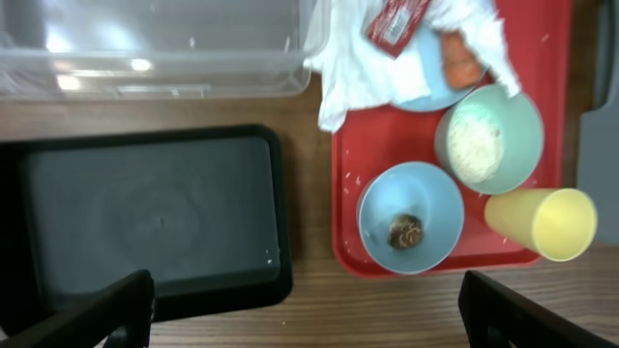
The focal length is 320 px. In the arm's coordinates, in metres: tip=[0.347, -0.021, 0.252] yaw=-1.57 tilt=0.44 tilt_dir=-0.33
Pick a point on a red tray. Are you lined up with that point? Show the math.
Red tray: at (383, 138)
Where the gripper would land: (274, 197)
Error right in the image ~ 0.126 m
Error up in the image ~ 0.067 m
Image right, in the arm's axes = (cos(yaw), sin(yaw)) = (cos(-1.57), sin(-1.57)) = (0.001, -1.000)
Image up, in the arm's axes = (-sin(yaw), cos(yaw)) = (1.000, 0.001)
Move = error right * image right + error up * image up = 0.126 * (0.001, -1.000) + 0.067 * (1.000, 0.001) = (0.067, -0.126) m
Target = tip + move = (0.347, -0.021) + (0.067, -0.126) = (0.414, -0.147) m
Length of the move = sqrt(0.067**2 + (-0.126)**2) = 0.143 m
Lined up (within 0.02 m)? 0.143 >= 0.02, so no
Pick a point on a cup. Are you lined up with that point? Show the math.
Cup: at (545, 217)
Where the gripper would land: (274, 197)
Error right in the image ~ 0.303 m
Error up in the image ~ -0.021 m
Image right, in the arm's axes = (cos(yaw), sin(yaw)) = (cos(-1.57), sin(-1.57)) = (0.001, -1.000)
Image up, in the arm's axes = (-sin(yaw), cos(yaw)) = (1.000, 0.001)
Move = error right * image right + error up * image up = 0.303 * (0.001, -1.000) + (-0.021) * (1.000, 0.001) = (-0.021, -0.303) m
Target = tip + move = (0.347, -0.021) + (-0.021, -0.303) = (0.326, -0.324) m
Length of the move = sqrt((-0.021)**2 + (-0.303)**2) = 0.304 m
Lined up (within 0.02 m)? 0.304 >= 0.02, so no
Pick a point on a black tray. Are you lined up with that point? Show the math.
Black tray: at (160, 202)
Where the gripper would land: (274, 197)
Error right in the image ~ -0.120 m
Error up in the image ~ -0.006 m
Image right, in the arm's axes = (cos(yaw), sin(yaw)) = (cos(-1.57), sin(-1.57)) = (0.001, -1.000)
Image up, in the arm's axes = (-sin(yaw), cos(yaw)) = (1.000, 0.001)
Move = error right * image right + error up * image up = -0.120 * (0.001, -1.000) + (-0.006) * (1.000, 0.001) = (-0.006, 0.120) m
Target = tip + move = (0.347, -0.021) + (-0.006, 0.120) = (0.341, 0.099) m
Length of the move = sqrt((-0.006)**2 + 0.120**2) = 0.120 m
Lined up (within 0.02 m)? 0.120 >= 0.02, so no
